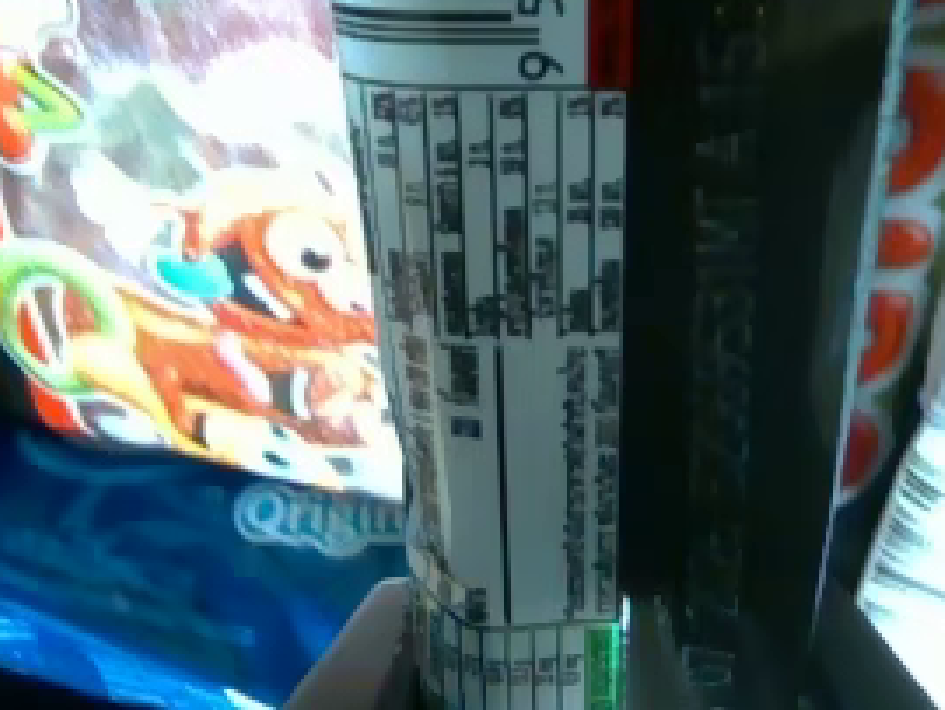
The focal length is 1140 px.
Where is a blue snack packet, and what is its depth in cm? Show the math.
Pixel: (152, 582)
Edge pixels: (54, 683), (101, 453)
Apparent span = √((101 - 54)² + (683 - 453)²) = 235 px
Physical span ≈ 3.3 cm
Depth = focal length × physical span / apparent span = 1140 × 3.3 / 235 = 16.0 cm
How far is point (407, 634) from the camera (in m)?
0.08
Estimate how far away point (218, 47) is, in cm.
11.3
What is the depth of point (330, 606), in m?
0.15
